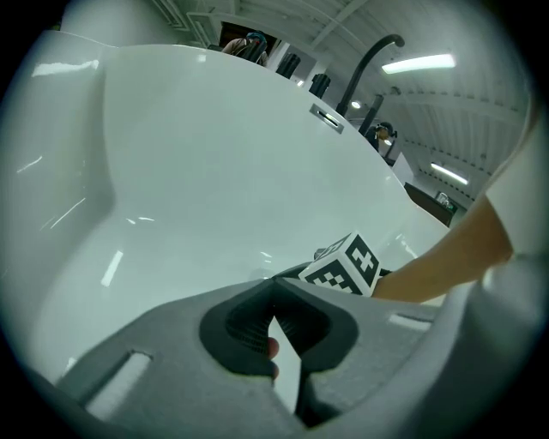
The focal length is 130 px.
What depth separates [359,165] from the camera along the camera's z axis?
0.366 m

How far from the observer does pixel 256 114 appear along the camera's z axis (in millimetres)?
248

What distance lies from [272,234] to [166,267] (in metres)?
0.339

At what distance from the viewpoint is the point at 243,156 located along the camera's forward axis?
0.942 feet

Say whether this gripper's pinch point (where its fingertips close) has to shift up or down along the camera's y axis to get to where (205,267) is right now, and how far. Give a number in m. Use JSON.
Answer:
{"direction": "down", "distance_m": 0.101}

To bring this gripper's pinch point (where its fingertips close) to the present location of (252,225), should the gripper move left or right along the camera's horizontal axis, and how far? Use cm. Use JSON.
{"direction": "left", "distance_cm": 7.6}

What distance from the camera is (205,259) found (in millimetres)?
359

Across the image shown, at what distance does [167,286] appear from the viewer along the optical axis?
0.298m

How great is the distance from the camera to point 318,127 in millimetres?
287

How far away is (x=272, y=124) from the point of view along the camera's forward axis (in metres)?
0.266

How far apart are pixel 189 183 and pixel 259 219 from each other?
212mm

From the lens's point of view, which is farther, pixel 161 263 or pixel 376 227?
pixel 376 227

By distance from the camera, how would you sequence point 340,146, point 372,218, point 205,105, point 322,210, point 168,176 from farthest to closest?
point 372,218 > point 322,210 > point 340,146 > point 168,176 > point 205,105

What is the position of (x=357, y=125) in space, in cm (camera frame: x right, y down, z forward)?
(573.0, -648.8, 709.6)

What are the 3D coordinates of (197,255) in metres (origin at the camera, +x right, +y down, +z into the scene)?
(-0.234, 0.113, 0.348)

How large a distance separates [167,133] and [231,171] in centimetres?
18.1

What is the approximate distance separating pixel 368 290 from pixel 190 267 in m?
0.431

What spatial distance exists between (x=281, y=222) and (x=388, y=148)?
29.350ft

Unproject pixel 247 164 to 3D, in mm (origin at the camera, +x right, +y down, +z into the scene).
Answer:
(-69, -130, 298)

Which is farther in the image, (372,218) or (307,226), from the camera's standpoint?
(372,218)

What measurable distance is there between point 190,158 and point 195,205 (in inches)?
4.74

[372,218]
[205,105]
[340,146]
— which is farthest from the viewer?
[372,218]

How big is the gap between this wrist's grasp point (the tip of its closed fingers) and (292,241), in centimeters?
33.3

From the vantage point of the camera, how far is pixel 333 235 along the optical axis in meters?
0.477

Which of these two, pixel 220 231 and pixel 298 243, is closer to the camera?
pixel 220 231

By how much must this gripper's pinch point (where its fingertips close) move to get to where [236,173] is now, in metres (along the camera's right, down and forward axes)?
(-0.105, -0.162, 0.192)

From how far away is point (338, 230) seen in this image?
472 millimetres
